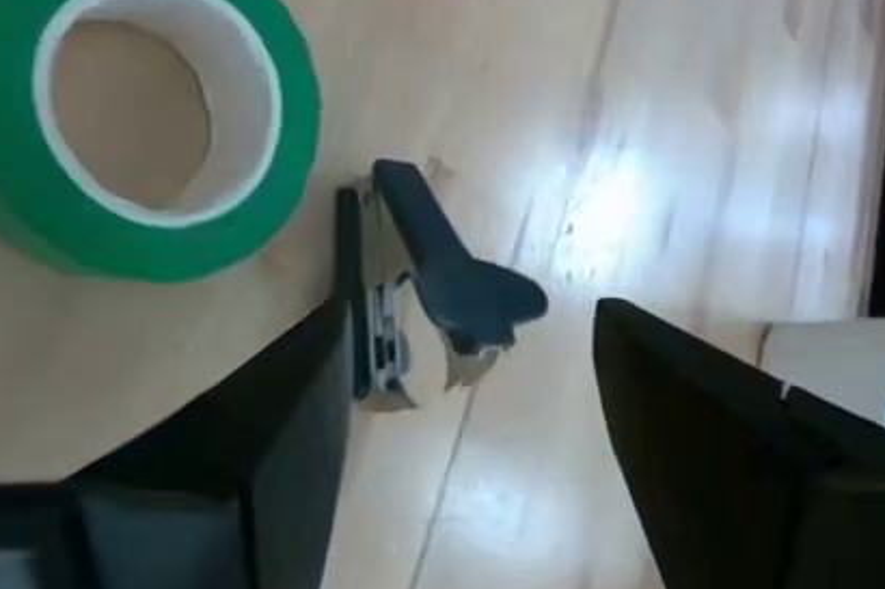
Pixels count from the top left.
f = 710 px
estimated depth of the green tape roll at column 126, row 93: 13.6 cm
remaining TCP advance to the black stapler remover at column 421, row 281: 3.2 cm
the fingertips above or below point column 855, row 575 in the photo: above
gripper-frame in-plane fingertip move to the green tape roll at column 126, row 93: 6.8 cm left; 3.1 cm up
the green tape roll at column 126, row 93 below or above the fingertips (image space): above
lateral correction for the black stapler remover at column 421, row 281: left
